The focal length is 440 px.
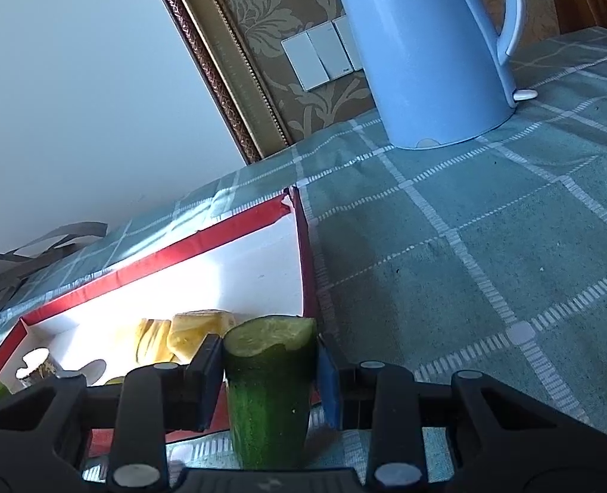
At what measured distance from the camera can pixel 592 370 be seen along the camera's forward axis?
0.495 feet

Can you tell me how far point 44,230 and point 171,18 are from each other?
0.484 meters

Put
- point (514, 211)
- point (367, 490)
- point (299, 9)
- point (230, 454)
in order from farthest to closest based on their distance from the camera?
point (299, 9)
point (514, 211)
point (230, 454)
point (367, 490)

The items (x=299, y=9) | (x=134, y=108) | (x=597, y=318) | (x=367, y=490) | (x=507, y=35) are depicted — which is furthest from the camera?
(x=134, y=108)

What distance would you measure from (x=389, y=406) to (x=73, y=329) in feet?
1.259

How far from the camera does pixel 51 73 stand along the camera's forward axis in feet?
2.161

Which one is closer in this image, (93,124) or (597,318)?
(597,318)

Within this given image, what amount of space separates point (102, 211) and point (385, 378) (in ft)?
2.577

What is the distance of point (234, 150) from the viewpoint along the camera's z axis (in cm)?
73.1

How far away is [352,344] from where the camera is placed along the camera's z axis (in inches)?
9.14

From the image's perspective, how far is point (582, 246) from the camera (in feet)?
0.694

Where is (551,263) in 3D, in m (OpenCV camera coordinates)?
(0.134, 0.010, 0.214)

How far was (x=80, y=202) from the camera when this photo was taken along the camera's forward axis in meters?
0.759

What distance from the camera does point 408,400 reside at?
0.081 metres

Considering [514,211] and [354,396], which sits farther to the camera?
[514,211]

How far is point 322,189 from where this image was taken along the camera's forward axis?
17.23 inches

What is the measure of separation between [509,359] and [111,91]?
0.725 meters

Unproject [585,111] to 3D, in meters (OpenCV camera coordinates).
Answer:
(0.263, -0.121, 0.339)

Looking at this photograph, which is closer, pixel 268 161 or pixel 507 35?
pixel 507 35

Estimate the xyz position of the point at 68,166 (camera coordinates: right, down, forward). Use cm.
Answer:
(-43.1, -14.7, 73.0)

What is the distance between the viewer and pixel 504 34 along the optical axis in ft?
1.178
